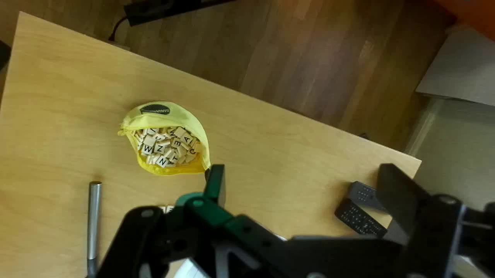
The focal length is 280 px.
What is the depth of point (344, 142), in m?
0.658
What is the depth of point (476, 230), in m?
0.112
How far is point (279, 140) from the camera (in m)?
0.620
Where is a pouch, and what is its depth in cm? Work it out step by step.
Position in the image: (166, 120)
Edges: (128, 139), (206, 136)
Apparent size = √((206 - 128)² + (139 - 136)²) = 78 px
Real size ≈ 14.4 cm
Depth = focal length · real size / apparent size = 280 · 14.4 / 78 = 51.7 cm
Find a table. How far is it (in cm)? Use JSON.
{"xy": [58, 96], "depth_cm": 50.1}
